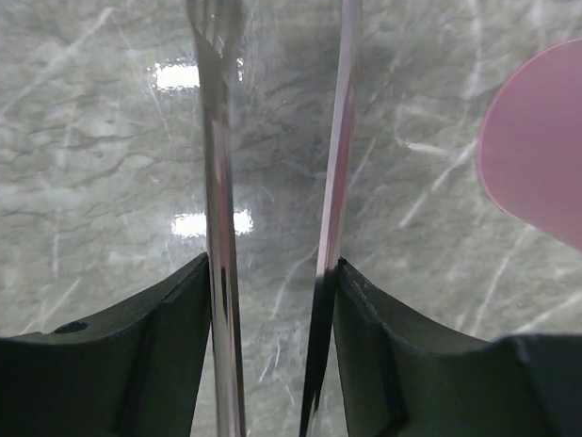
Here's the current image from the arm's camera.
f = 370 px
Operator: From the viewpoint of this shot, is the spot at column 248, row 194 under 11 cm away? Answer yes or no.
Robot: No.
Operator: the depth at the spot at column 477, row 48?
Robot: I'd say 19.7 cm.
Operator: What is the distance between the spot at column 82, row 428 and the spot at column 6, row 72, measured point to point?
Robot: Somewhere around 20.1 cm.
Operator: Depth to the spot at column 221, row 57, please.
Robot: About 19.0 cm.
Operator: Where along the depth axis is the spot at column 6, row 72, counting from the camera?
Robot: The spot at column 6, row 72 sits about 18.6 cm away.
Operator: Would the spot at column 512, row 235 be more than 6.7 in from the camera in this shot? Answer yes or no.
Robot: Yes.
